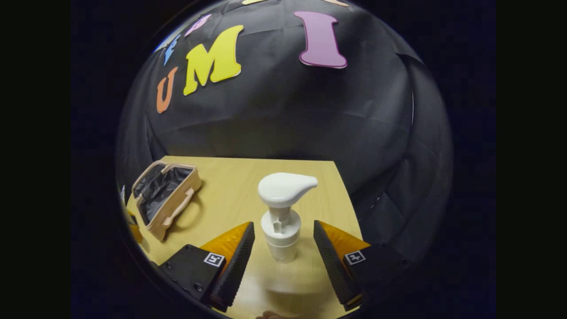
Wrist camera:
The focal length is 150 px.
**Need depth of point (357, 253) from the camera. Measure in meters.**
0.074 m

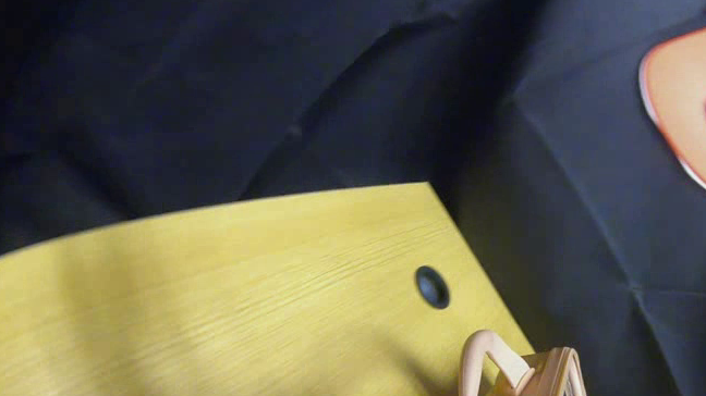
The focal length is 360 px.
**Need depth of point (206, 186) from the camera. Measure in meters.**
0.573 m

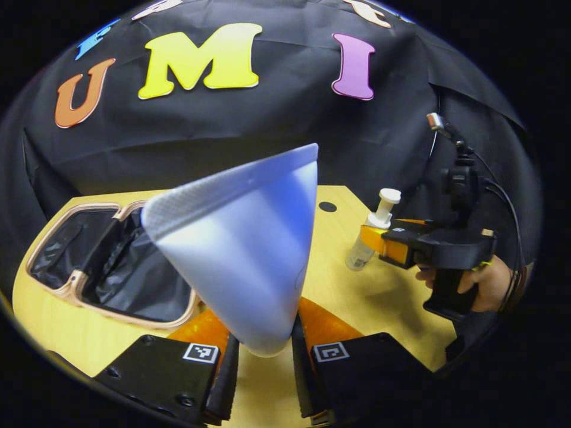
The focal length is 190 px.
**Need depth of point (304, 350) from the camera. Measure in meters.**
0.068 m

